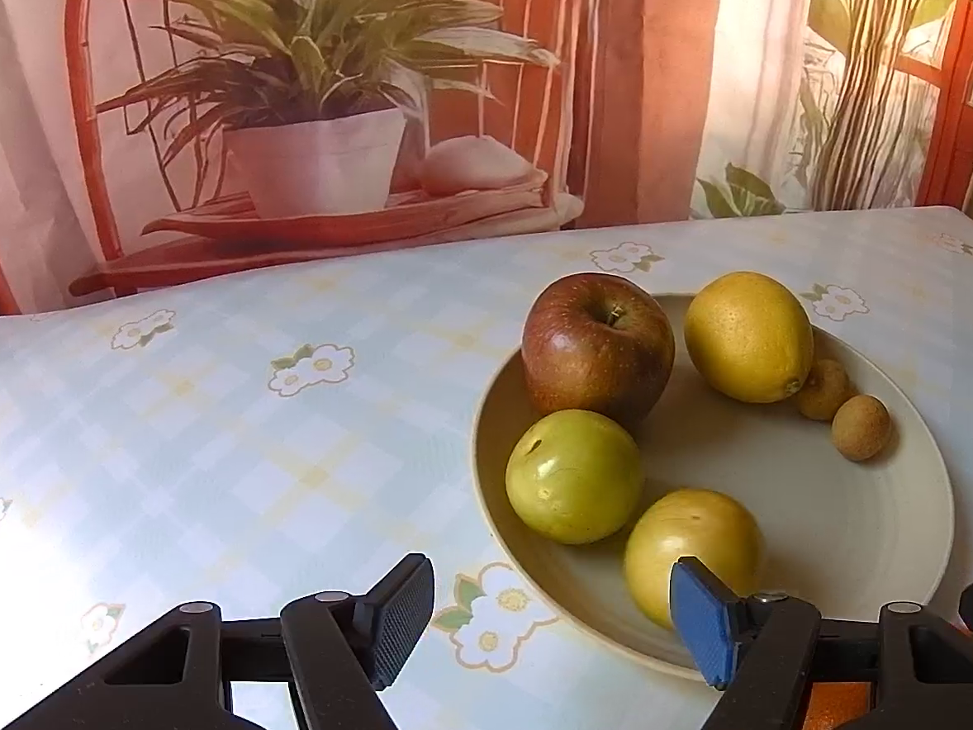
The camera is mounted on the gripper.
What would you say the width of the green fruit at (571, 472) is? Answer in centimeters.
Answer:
4.4 cm
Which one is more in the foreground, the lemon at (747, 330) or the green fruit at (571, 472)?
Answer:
The green fruit
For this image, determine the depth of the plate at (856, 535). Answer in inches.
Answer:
8.8 in
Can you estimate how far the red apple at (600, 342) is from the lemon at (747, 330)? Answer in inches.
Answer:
2.7 in
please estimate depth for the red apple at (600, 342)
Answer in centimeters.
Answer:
22.2 cm
